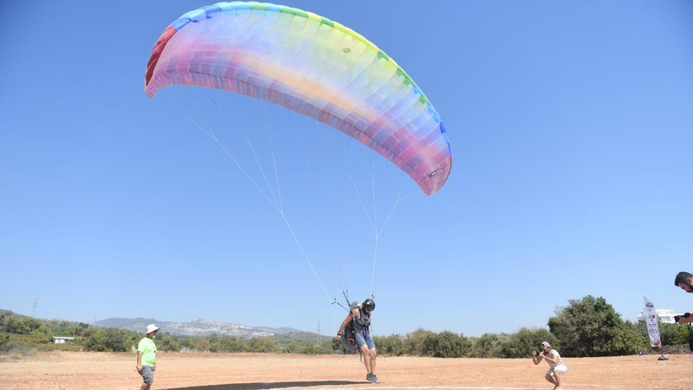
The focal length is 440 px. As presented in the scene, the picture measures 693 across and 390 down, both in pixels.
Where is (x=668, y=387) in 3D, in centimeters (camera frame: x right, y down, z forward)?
(651, 387, 884)

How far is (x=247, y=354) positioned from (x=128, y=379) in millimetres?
19743

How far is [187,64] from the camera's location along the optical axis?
9938 millimetres

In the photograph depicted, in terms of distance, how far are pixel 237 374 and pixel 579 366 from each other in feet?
37.5

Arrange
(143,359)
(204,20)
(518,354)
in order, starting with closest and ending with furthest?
(143,359), (204,20), (518,354)

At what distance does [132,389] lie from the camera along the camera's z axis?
1029cm

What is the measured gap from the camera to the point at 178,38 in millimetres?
9328

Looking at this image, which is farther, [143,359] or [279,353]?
[279,353]

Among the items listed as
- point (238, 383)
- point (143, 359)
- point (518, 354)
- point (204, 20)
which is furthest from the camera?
point (518, 354)

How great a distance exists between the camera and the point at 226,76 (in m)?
10.3

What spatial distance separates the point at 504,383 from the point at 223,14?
1024 centimetres

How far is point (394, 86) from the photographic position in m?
10.7

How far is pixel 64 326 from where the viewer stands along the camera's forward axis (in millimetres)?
58031

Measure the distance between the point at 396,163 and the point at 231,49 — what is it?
5.20m

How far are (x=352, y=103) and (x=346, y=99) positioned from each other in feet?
0.62

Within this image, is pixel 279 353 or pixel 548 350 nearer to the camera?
pixel 548 350

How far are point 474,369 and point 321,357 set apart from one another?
15.7 meters

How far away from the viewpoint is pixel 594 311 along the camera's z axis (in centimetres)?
2717

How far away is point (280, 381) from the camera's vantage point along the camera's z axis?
11.9 metres

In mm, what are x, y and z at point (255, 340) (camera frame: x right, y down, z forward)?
(-8536, 13735, 41219)

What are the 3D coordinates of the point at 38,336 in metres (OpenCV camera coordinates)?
(-27.98, 12.82, 39.81)

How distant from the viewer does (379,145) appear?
1177cm

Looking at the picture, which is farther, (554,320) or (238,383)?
(554,320)
